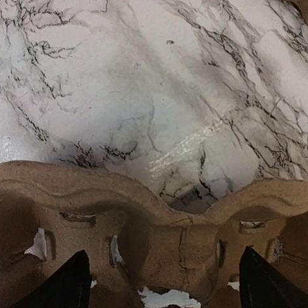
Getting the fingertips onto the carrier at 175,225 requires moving 4mm to the right, 22mm up and 4mm forward.
